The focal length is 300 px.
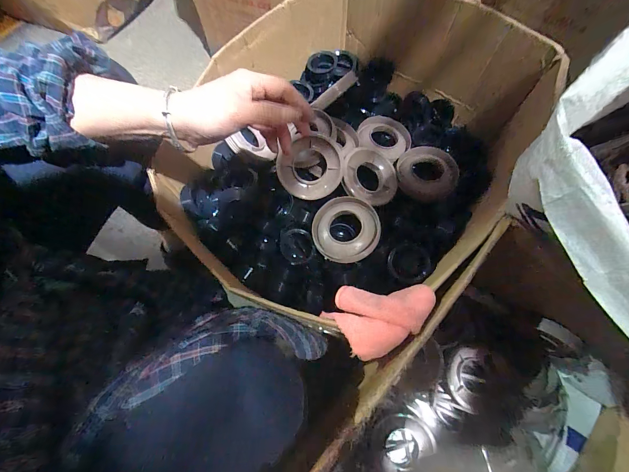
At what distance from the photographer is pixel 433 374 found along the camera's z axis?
61.1 centimetres

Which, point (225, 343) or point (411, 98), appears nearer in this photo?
point (225, 343)

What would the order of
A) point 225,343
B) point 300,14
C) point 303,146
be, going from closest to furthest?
point 225,343 → point 303,146 → point 300,14

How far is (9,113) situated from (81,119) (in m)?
0.052

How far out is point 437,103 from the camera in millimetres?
716

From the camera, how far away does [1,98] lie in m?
0.255

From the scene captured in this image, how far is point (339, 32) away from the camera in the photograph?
67.3 cm

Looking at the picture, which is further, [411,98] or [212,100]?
[411,98]

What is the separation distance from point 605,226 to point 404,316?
191 mm

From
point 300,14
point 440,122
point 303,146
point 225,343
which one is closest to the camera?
point 225,343

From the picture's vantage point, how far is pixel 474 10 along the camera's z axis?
554mm

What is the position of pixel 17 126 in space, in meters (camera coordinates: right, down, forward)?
(-0.275, -0.101, 0.274)

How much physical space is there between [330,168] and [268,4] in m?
0.434

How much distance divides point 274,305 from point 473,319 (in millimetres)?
457

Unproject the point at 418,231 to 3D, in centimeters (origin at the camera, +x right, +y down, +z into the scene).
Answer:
(19.4, -0.7, 55.0)

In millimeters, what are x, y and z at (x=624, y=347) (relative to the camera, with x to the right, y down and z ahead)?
(500, 179, 478)

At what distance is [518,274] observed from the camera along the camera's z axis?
0.554 metres

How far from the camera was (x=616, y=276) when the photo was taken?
215 millimetres

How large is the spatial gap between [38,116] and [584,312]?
0.792 m

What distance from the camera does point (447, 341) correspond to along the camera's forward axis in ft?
2.044

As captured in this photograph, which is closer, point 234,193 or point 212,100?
point 212,100

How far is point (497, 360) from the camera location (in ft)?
1.908

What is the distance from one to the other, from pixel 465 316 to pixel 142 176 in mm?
639
